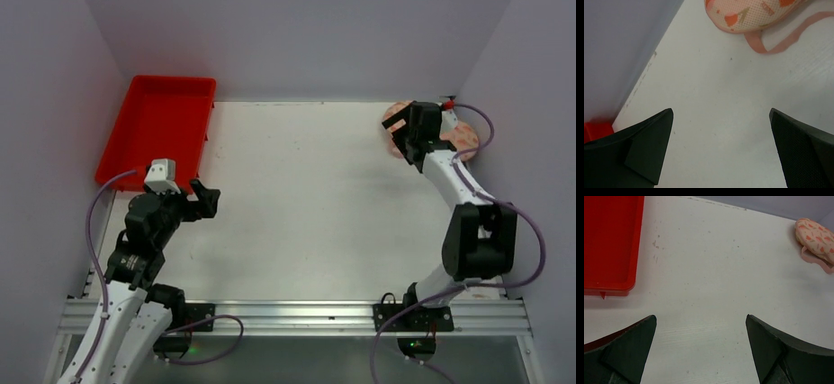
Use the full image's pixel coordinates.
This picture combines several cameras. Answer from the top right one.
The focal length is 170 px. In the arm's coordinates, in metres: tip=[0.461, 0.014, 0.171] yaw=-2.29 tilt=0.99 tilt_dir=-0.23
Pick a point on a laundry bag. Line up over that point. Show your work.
Laundry bag: pixel (751, 5)
Going straight down, the gripper lands at: (776, 96)
Offset right in the picture ≈ -0.019 m
Offset up in the picture ≈ 0.136 m
Picture right, in the arm's axes = (cos(yaw), sin(yaw)) = (cos(-2.29), sin(-2.29)) = (-0.659, -0.752)
Picture up, in the arm's axes = (-sin(yaw), cos(yaw)) = (0.752, -0.659)
Move = offset right · picture right + offset up · picture up = -0.019 · (-0.659, -0.752) + 0.136 · (0.752, -0.659) = (0.115, -0.075) m
Goal = tip + move = (0.461, 0.014) + (0.115, -0.075) = (0.576, -0.061) m
Length of the move = √(0.115² + (-0.075)²) = 0.137 m
Lined up before the move (within 0.02 m)? 0.137 ≥ 0.02, so no
